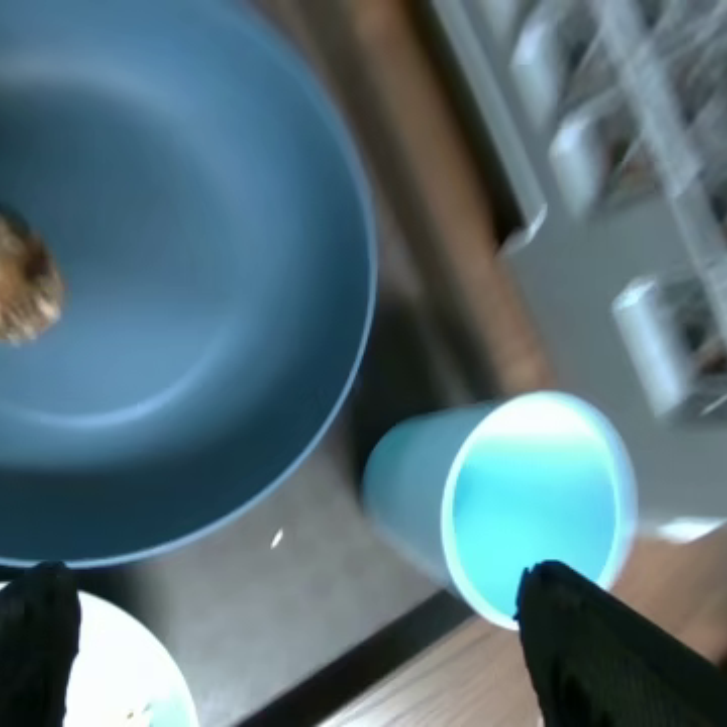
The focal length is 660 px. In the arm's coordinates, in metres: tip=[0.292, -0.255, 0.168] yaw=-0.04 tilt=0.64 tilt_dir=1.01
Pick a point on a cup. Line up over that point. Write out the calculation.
Cup: pixel (497, 483)
Where the gripper would land: (152, 492)
Error right in the picture ≈ 0.136 m
Error up in the picture ≈ 0.002 m
Picture right, in the arm's axes = (cos(yaw), sin(yaw)) = (cos(-0.04), sin(-0.04)) = (0.999, -0.040)
Picture up, in the arm's axes = (-sin(yaw), cos(yaw)) = (0.040, 0.999)
Move = error right · picture right + error up · picture up = 0.136 · (0.999, -0.040) + 0.002 · (0.040, 0.999) = (0.136, -0.003) m
Goal = tip + move = (0.292, -0.255) + (0.136, -0.003) = (0.428, -0.258) m
Length of the move = √(0.136² + (-0.003)²) = 0.136 m
Already lined up (within 0.02 m)? 0.136 ≥ 0.02, so no
